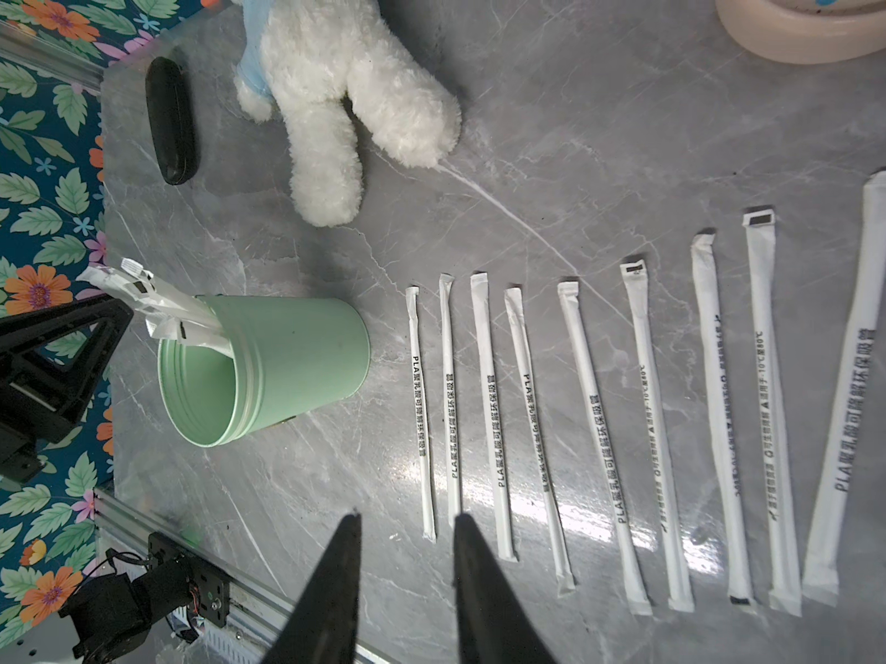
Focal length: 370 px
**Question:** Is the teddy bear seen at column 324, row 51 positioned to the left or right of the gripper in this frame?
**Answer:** left

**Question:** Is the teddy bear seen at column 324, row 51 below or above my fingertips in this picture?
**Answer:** above

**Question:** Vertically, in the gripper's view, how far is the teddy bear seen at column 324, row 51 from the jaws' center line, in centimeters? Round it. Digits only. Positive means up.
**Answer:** 14

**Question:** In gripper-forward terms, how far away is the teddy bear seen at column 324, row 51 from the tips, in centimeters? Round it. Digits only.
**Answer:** 29

